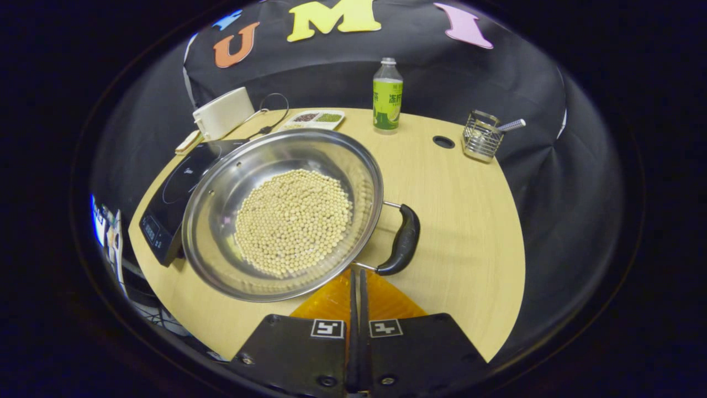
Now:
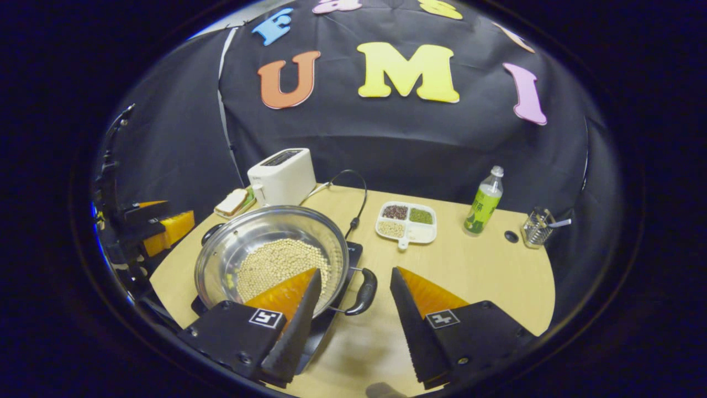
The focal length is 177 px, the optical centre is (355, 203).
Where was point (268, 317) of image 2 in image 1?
on the gripper
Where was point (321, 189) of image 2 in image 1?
[257, 115]
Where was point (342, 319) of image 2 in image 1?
hidden
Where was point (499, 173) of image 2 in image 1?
[390, 62]
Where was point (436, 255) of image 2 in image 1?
hidden
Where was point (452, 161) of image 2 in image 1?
hidden
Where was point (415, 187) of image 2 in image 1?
[345, 106]
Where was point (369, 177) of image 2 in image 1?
[302, 102]
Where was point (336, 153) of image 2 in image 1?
[273, 87]
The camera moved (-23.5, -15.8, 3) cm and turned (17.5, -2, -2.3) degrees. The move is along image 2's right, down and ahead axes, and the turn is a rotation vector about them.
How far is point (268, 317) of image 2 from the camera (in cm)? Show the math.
Same point in image 1: it moves with the camera, so can't triangulate
Estimated depth: about 6.4 cm
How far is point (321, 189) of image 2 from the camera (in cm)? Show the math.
Same point in image 1: (257, 115)
Lens distortion: too large to triangulate
Estimated depth: about 62.2 cm
